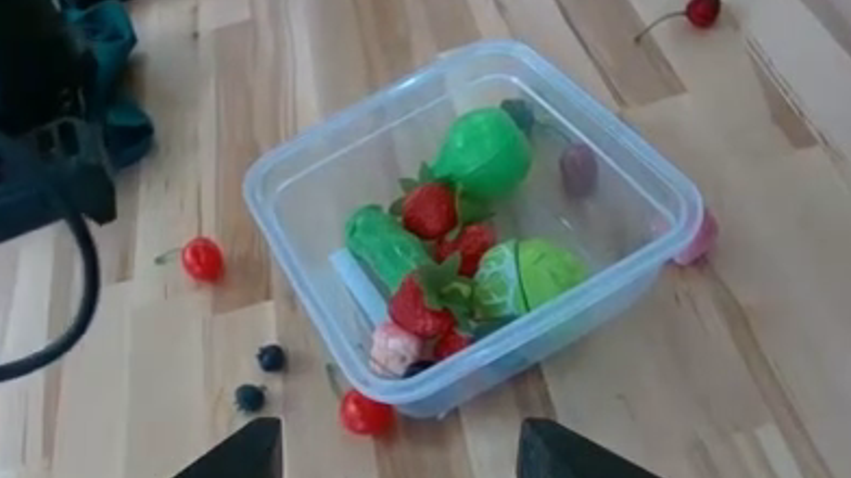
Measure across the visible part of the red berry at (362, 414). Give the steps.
Actual size ≈ 2.7 cm
Opposite edges: (339, 405), (390, 427)
Size in the image = √((390 - 339)² + (427 - 405)²) = 56 px
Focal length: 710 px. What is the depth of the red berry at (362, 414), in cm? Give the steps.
Depth = focal length · actual size / size in the image = 710 · 2.7 / 56 = 34.2 cm
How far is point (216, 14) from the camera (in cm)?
56.9
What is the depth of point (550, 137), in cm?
37.2
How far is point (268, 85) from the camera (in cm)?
50.4
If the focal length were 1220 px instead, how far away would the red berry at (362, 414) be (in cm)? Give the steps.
Depth = focal length · actual size / size in the image = 1220 · 2.7 / 56 = 58.8 cm
